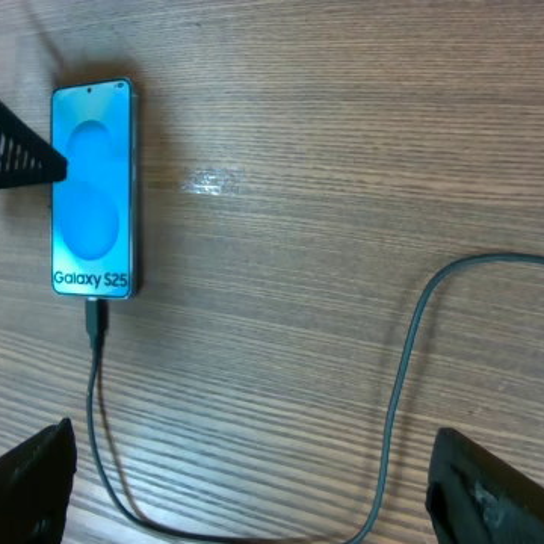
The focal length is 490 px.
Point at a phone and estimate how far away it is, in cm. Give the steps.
Position in the image: (94, 106)
Endpoints: (92, 84), (95, 295)
Span in pixels = √((95 - 92)² + (295 - 84)²) = 211 px
True span ≈ 14.2 cm
Depth = focal length · true span / span in pixels = 490 · 14.2 / 211 = 33.0 cm
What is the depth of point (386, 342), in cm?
27.5
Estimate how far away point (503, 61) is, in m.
0.249
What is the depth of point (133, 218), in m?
0.323
